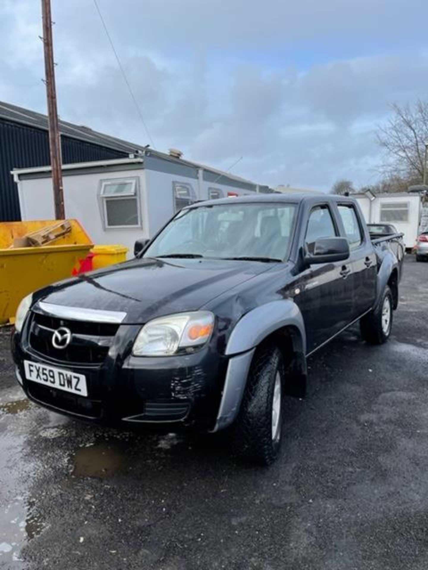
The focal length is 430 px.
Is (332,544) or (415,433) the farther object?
(415,433)

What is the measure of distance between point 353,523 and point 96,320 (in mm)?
1717

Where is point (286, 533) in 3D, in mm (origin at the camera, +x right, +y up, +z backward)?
(363, -1249, -2137)

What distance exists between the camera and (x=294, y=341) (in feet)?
9.54

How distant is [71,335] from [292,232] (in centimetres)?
180

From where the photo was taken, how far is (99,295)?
8.38 ft

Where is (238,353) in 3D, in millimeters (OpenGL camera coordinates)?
(129, -368, -2279)

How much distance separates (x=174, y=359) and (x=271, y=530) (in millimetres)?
998

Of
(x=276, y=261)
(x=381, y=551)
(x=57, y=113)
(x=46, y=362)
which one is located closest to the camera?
(x=381, y=551)

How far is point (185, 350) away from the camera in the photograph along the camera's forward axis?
7.22 ft

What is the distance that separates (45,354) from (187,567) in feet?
4.48

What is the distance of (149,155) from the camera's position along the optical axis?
36.7 ft

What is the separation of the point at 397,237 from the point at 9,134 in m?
12.7

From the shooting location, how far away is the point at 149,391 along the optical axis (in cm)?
218

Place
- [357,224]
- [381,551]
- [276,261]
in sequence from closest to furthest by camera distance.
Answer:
[381,551], [276,261], [357,224]

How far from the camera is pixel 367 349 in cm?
510

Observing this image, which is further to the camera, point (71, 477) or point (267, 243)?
point (267, 243)

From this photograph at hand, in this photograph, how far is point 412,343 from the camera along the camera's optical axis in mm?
5352

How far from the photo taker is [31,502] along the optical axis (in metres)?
2.41

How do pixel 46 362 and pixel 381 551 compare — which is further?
pixel 46 362

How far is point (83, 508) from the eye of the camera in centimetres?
234

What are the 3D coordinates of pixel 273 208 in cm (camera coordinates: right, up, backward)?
(50, 64, -355)

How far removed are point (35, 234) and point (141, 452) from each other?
5368 millimetres
